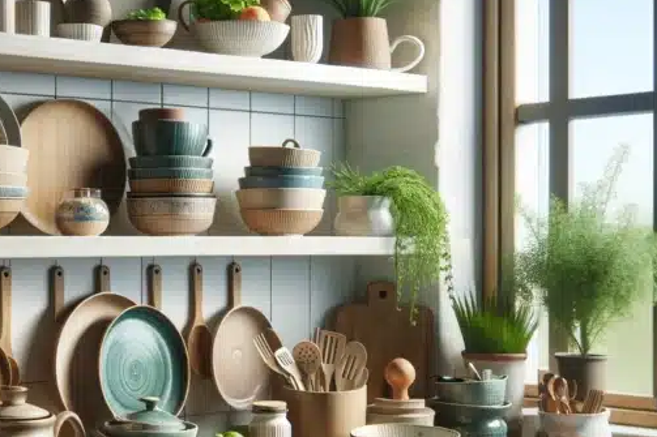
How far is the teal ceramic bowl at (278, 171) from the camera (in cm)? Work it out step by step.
Opposite edges: (244, 171), (323, 172)
True size ≈ 17.0 cm
Size in pixels = √((323 − 244)² + (172 − 171)²) = 79 px
Focal length ≈ 1370 px
Distance from the camera = focal length × true size / size in pixels = 1370 × 17.0 / 79 = 294.8 cm
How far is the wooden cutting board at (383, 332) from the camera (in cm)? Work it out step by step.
Opposite edges: (381, 280), (381, 396)
True size ≈ 27.8 cm
Size in pixels = 396 − 280 = 116 px
Distance from the camera = focal length × true size / size in pixels = 1370 × 27.8 / 116 = 328.3 cm
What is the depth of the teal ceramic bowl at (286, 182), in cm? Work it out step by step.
Opposite edges: (238, 182), (323, 181)
True size ≈ 18.4 cm
Size in pixels = √((323 − 238)² + (182 − 181)²) = 85 px
Distance from the camera = focal length × true size / size in pixels = 1370 × 18.4 / 85 = 296.6 cm
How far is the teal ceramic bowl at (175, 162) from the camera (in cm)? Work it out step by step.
Opposite edges: (128, 161), (213, 161)
True size ≈ 17.6 cm
Size in pixels = 213 − 128 = 85 px
Distance from the camera = focal length × true size / size in pixels = 1370 × 17.6 / 85 = 283.7 cm
